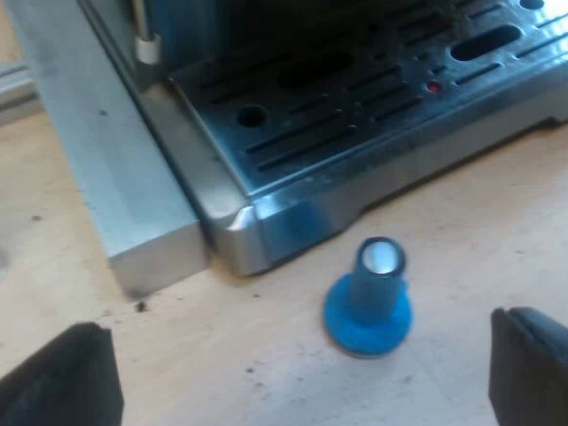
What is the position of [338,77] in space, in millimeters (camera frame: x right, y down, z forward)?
(35, -87, 379)

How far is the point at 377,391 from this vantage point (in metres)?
0.318

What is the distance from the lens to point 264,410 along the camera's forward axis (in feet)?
1.015

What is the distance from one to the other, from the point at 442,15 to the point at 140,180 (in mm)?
239

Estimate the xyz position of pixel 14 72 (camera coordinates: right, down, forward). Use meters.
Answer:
(-0.191, -0.100, 0.421)

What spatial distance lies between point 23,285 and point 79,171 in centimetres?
7.7

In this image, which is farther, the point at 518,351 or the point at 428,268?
the point at 428,268

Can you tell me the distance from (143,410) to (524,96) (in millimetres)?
295

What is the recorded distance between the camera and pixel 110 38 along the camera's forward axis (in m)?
0.391

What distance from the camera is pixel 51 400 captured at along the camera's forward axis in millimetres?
83

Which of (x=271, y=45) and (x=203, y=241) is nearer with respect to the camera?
(x=203, y=241)

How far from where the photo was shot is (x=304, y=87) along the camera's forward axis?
374 mm

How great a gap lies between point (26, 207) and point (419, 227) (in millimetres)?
256

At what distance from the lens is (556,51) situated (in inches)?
15.20

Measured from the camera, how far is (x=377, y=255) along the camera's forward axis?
28.8 cm

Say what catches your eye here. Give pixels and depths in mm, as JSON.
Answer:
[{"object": "blue tamper", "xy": [368, 300], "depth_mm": 298}]

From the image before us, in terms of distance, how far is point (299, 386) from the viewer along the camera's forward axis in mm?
317

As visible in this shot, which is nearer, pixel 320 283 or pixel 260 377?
pixel 260 377
